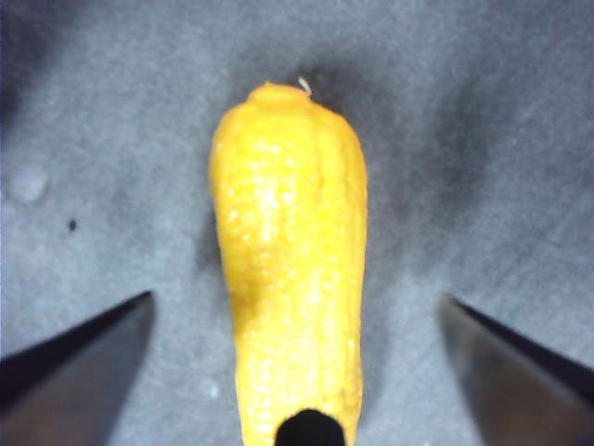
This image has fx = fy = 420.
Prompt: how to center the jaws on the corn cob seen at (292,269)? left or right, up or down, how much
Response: Shift it 0 inches to the left and 1 inch up.

